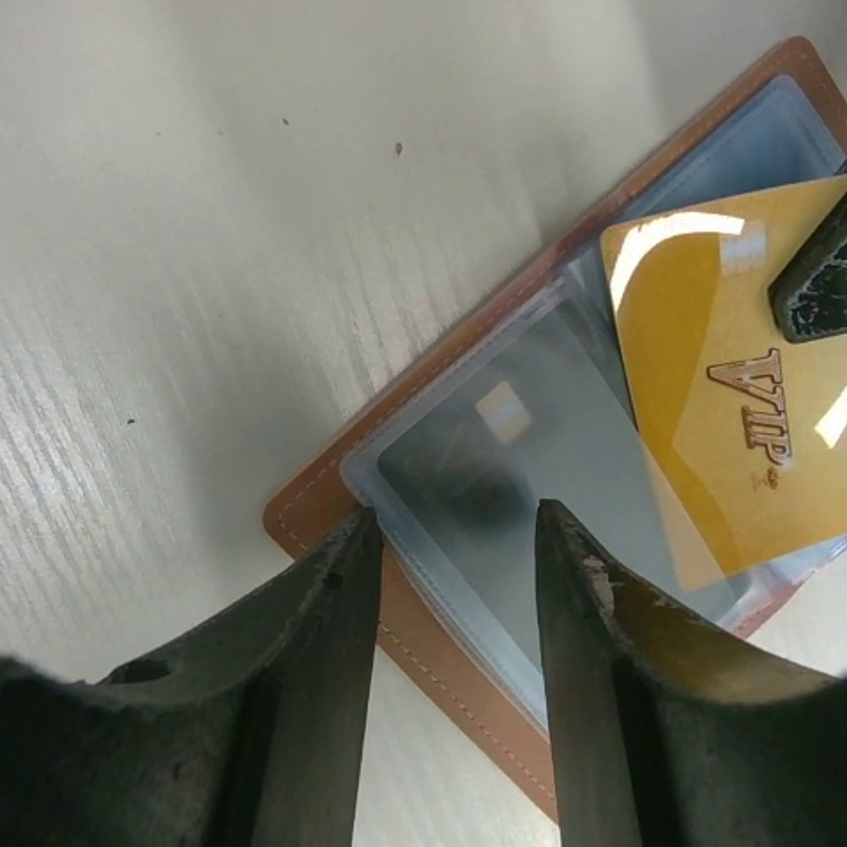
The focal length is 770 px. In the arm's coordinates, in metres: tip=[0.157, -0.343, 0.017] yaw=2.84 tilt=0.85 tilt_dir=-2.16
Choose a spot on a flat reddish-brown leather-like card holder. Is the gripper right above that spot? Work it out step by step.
Flat reddish-brown leather-like card holder: at (499, 442)
Going straight down, the gripper lands at: (442, 513)
Offset right in the picture ≈ 0.012 m
Offset up in the picture ≈ 0.014 m
Picture right, in the arm's axes = (cos(yaw), sin(yaw)) = (cos(2.84), sin(2.84)) = (-0.955, 0.297)
Picture up, in the arm's axes = (-sin(yaw), cos(yaw)) = (-0.297, -0.955)
Move = offset right · picture right + offset up · picture up = 0.012 · (-0.955, 0.297) + 0.014 · (-0.297, -0.955) = (-0.016, -0.010) m
Target = tip + move = (0.157, -0.343) + (-0.016, -0.010) = (0.141, -0.353) m
Distance to move = √((-0.016)² + (-0.010)²) = 0.019 m
Lined up (within 0.02 m)? 0.019 < 0.02, so yes
